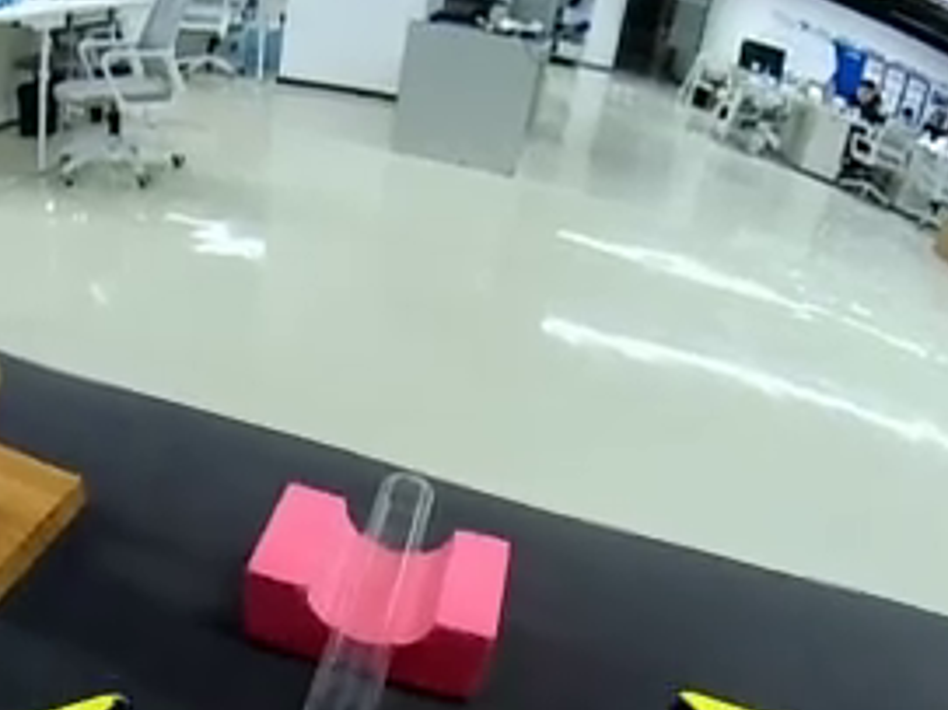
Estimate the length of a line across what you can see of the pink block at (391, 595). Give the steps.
True size ~ 7.8 cm
Edge pixels: (252, 558), (499, 625)
Apparent size = sqrt((499 - 252)**2 + (625 - 558)**2) = 256 px
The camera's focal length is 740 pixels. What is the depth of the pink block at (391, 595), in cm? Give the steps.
Depth = focal length * true size / apparent size = 740 * 7.8 / 256 = 22.5 cm
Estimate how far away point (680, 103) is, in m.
5.363
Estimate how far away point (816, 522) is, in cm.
172.5
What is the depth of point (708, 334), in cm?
251.1
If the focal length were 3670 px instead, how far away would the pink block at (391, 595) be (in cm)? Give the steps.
Depth = focal length * true size / apparent size = 3670 * 7.8 / 256 = 111.8 cm
